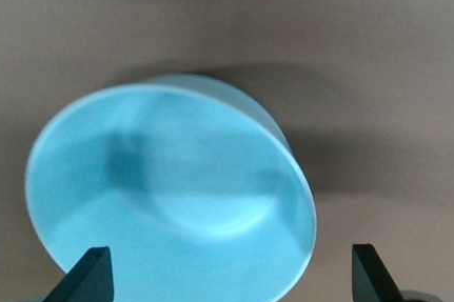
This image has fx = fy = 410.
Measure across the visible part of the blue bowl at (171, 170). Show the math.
Actual span ≈ 12.2 cm
Edges: (38, 234), (302, 175)
Span in the image = √((302 − 38)² + (234 − 175)²) = 271 px
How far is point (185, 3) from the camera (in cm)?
17.4
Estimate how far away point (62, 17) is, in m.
0.181
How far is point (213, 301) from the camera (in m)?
0.194
